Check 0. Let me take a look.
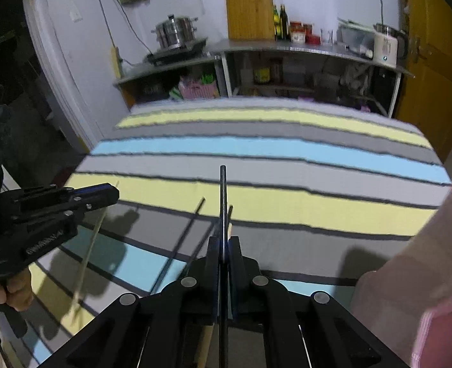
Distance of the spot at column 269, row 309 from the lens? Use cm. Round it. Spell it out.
Six centimetres
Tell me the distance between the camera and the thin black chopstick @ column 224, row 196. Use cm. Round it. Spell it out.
Fifteen centimetres
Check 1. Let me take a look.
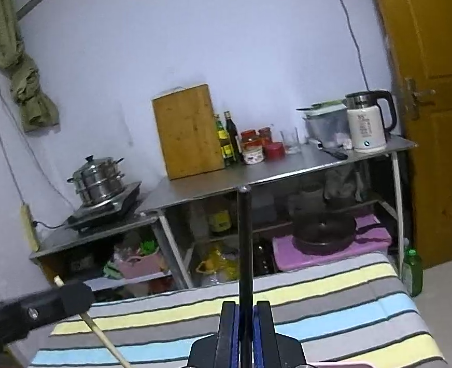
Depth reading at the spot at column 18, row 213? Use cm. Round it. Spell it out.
One hundred thirty-five centimetres
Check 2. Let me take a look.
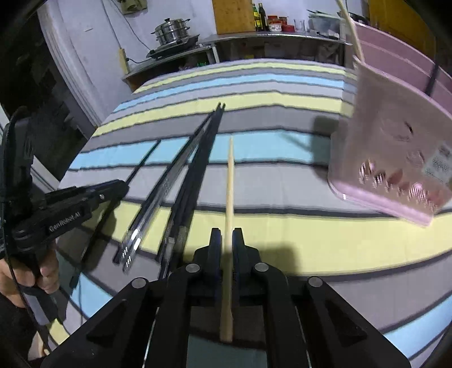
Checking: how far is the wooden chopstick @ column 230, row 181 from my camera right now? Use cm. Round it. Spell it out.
Sixteen centimetres
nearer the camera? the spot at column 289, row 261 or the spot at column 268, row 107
The spot at column 289, row 261
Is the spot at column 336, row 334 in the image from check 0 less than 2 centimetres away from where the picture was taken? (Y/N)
N
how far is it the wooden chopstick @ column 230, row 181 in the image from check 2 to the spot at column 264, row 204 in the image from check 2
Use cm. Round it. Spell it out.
Four centimetres
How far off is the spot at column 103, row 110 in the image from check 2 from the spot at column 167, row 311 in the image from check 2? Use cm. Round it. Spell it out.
One hundred thirty-nine centimetres
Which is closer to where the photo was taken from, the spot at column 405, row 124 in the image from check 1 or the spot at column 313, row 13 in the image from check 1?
The spot at column 405, row 124 in the image from check 1
